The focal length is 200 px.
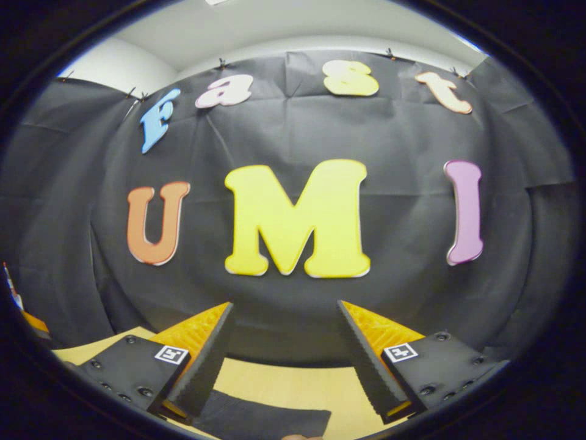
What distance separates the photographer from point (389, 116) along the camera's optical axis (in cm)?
42.4

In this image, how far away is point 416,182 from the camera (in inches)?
14.95

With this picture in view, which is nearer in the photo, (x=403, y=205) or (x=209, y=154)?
(x=403, y=205)

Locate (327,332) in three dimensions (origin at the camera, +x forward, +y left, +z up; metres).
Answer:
(0.382, -0.084, -0.296)

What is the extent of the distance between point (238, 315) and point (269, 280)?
0.467 ft

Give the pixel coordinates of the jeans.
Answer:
[264, 421]

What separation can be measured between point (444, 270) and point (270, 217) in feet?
1.448

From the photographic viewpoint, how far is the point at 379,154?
40.8 centimetres

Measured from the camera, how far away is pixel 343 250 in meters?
0.392

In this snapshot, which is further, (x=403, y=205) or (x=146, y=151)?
(x=146, y=151)

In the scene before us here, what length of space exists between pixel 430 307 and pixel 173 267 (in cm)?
70.7

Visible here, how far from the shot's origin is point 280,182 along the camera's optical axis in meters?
0.435

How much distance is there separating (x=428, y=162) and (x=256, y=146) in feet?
1.436

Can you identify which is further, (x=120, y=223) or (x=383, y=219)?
(x=120, y=223)

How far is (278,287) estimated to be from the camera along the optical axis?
411 mm

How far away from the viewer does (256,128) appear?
46.9cm

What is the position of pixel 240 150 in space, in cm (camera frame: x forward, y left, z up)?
(46.6, 13.3, 20.7)

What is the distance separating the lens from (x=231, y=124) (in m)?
0.484
